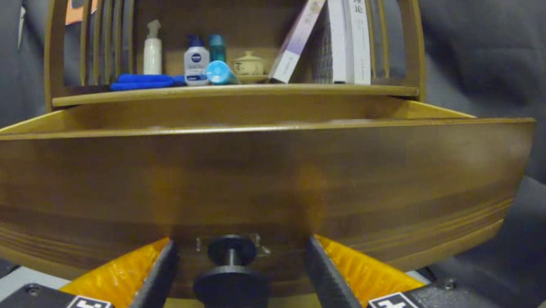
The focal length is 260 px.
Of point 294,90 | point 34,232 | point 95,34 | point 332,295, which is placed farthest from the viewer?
point 95,34

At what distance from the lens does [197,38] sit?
552mm

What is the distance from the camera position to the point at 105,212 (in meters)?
0.124

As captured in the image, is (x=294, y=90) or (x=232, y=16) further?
(x=232, y=16)

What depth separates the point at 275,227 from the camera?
0.142 meters

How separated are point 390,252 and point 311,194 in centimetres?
9.6

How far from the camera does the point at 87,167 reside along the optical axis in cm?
11.3

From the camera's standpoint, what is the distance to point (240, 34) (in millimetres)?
599

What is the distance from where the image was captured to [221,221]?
135 millimetres

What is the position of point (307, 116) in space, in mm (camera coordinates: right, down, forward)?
(46, -55, 338)

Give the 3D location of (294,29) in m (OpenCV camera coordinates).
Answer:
(0.048, -0.270, 0.451)

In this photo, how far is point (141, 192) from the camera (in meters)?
0.123

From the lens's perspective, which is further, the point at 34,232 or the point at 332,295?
the point at 34,232

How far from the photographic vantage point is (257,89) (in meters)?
0.310

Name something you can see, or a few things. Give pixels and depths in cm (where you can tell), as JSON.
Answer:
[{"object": "little pot", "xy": [249, 66], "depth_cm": 54.9}, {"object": "small white bottle", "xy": [196, 63], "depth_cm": 56.4}, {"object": "spray bottle", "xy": [152, 48], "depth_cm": 53.4}, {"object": "drawer", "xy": [235, 182], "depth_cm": 12.8}, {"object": "blue cloth", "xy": [143, 81], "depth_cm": 46.8}, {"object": "black knob", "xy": [232, 285]}]

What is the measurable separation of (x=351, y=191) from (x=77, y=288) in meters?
0.144

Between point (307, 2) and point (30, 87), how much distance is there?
1.152 meters

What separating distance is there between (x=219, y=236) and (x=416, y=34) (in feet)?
1.270
